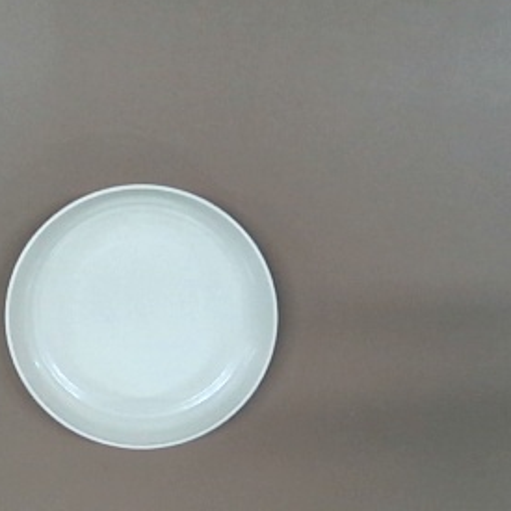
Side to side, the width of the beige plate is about 7.8 inches.
